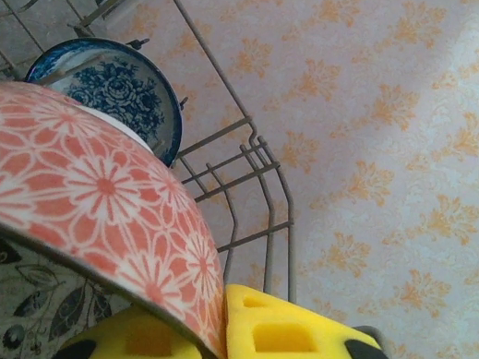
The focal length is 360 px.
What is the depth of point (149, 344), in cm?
6.8
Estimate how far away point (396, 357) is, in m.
0.435
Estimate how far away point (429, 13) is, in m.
0.404
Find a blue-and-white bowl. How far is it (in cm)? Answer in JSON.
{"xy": [109, 86], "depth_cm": 29.3}
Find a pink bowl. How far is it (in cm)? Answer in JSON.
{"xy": [86, 187], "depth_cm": 6.0}
